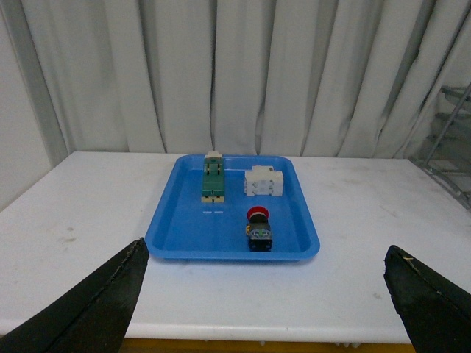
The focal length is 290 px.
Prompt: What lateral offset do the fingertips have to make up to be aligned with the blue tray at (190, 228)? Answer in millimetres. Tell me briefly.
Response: Approximately 86 mm left.

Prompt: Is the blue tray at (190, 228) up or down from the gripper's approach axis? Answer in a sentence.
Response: Go down.

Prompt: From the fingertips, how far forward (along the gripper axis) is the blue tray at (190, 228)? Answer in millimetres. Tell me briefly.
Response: Around 321 mm to go.

